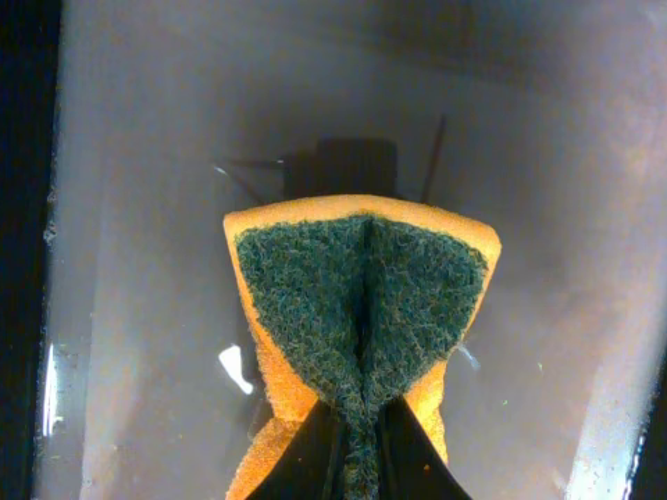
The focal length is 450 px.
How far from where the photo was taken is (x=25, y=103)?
107mm

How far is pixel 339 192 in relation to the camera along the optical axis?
0.119 metres

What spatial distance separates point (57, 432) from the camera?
0.423ft

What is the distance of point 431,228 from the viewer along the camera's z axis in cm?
9.0

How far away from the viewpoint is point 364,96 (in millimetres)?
116

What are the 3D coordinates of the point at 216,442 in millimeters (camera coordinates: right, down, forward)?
(-33, 55, 130)

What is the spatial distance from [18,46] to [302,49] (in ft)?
0.208

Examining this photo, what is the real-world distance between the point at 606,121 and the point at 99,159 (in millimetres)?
134

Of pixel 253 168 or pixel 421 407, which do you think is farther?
pixel 253 168

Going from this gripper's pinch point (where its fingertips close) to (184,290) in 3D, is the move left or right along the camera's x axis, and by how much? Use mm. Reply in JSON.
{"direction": "left", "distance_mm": 45}

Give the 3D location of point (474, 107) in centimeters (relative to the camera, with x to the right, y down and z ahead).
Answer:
(3.7, -3.8, 11.7)

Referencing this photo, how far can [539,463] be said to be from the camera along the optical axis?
131 mm

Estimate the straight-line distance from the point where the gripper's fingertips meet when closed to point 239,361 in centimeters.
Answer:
4.4

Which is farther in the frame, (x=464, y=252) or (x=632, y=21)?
(x=632, y=21)

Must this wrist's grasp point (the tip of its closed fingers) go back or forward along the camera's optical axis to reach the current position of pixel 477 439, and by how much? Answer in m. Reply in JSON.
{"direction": "forward", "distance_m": 0.035}

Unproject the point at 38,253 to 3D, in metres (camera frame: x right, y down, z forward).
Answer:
(-0.074, 0.001, 0.117)

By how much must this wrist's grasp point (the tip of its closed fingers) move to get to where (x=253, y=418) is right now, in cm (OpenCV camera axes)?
(-2.8, 1.4, 3.4)

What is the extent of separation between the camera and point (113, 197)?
0.393 feet

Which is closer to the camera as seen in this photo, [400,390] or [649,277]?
[400,390]

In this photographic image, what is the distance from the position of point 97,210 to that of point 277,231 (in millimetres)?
57

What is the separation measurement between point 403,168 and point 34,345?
4.20 inches

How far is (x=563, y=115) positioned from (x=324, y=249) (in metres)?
0.078

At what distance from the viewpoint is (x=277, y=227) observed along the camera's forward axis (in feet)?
0.302

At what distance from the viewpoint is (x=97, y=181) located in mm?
119

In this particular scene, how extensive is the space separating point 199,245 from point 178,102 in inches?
1.44
